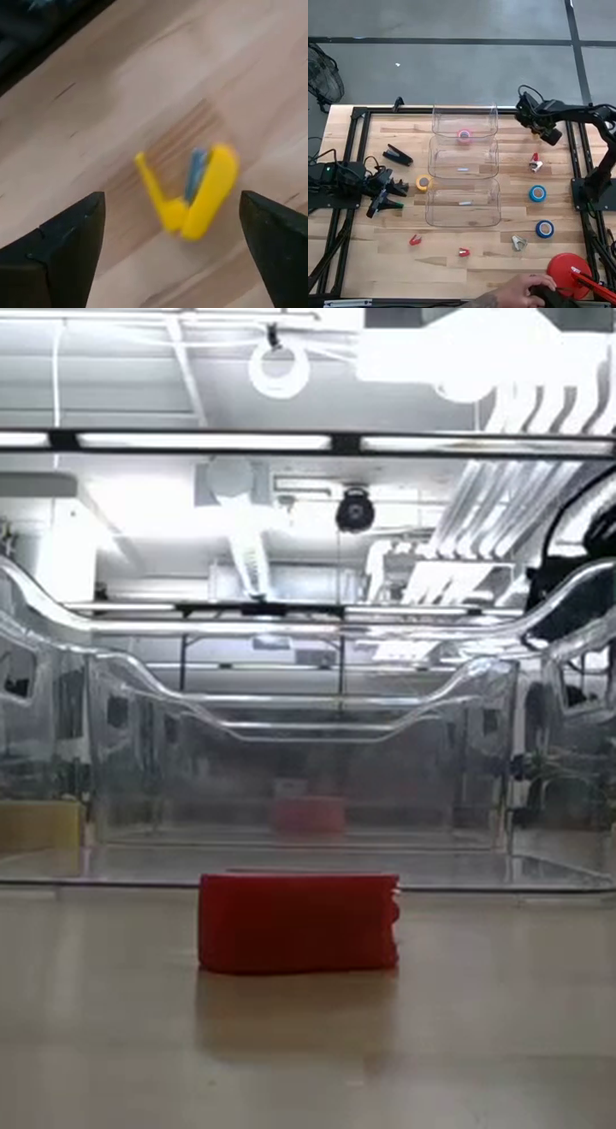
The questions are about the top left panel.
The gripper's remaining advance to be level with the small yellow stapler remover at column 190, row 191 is 0.6 centimetres.
